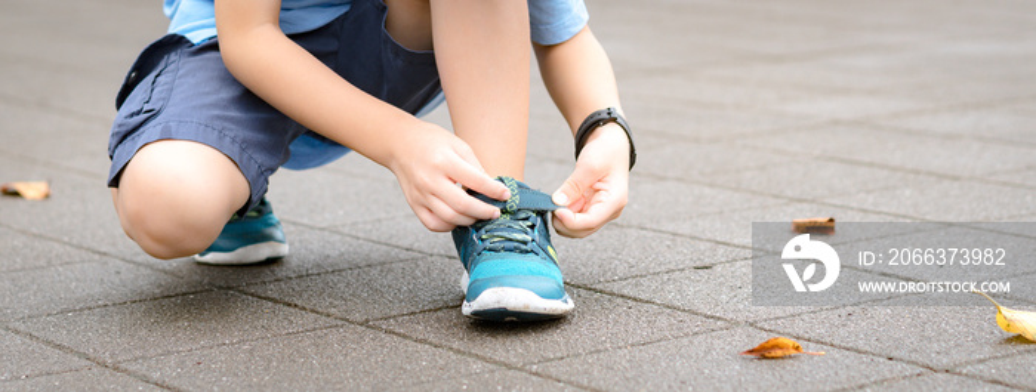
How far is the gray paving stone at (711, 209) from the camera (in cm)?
297.9
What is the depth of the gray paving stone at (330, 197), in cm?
314.3
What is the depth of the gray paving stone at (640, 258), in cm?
247.3
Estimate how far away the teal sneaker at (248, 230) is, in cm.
246.7
